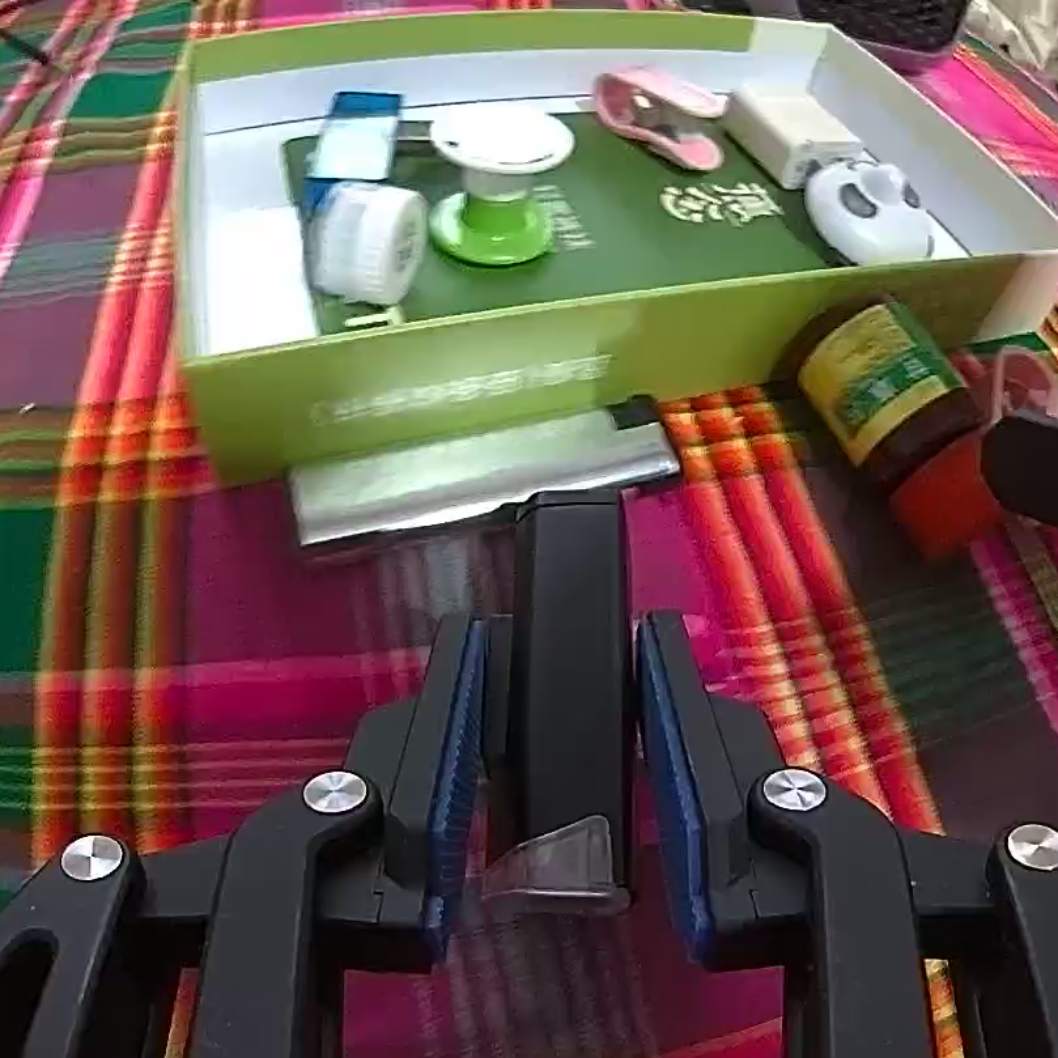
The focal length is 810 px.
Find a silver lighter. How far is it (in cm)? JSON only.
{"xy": [476, 476], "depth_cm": 15.1}
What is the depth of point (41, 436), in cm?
15.2
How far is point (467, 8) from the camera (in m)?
0.316
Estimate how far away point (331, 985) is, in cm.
6.0
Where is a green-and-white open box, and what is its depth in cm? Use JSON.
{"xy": [423, 375], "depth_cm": 14.5}
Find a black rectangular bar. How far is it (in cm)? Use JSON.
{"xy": [573, 666], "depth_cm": 10.8}
